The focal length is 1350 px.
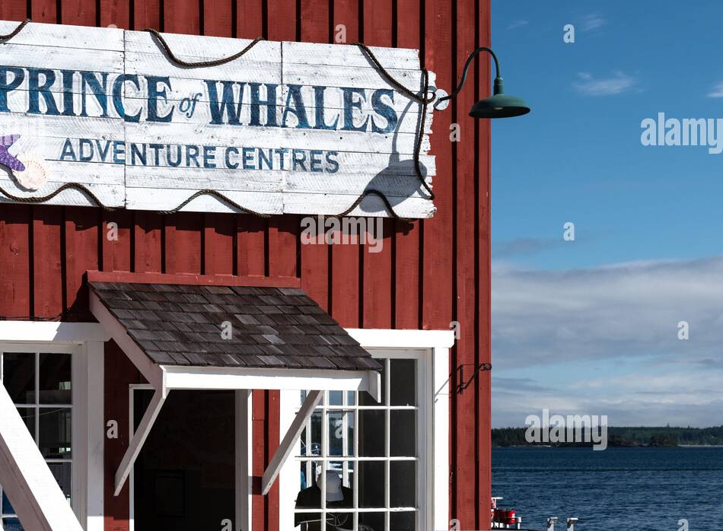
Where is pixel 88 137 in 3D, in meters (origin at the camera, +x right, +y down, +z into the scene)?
(-1.86, -0.88, 9.20)

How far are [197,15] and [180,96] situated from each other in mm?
615

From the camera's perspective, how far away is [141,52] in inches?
369

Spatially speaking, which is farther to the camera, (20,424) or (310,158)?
(310,158)

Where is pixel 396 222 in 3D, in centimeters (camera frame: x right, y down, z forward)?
(26, -32, 1007)

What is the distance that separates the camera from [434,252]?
33.4ft

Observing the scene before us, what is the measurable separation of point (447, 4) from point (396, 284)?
7.23ft

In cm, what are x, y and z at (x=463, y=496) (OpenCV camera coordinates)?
(76, 172, 1008)

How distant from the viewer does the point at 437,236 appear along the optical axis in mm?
10205

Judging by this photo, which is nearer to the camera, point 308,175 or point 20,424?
point 20,424

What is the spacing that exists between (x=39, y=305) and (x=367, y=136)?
271 centimetres

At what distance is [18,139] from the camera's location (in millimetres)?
9023

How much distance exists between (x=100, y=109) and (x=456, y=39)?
2.84 m

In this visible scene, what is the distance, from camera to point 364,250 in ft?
32.7

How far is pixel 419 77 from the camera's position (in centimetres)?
1020

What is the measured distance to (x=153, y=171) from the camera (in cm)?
935

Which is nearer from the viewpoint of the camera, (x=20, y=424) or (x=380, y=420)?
(x=20, y=424)

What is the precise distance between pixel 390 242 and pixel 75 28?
9.01 ft

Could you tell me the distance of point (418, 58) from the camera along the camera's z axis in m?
10.2

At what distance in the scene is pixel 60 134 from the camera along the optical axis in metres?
9.14

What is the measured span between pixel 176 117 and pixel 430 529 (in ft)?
11.5
